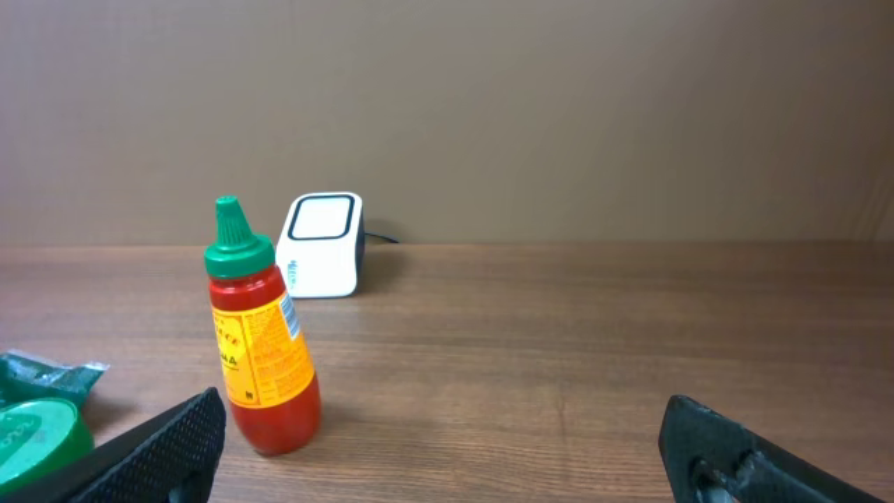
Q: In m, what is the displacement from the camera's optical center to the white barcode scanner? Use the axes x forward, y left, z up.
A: [0.515, 0.137, 0.013]
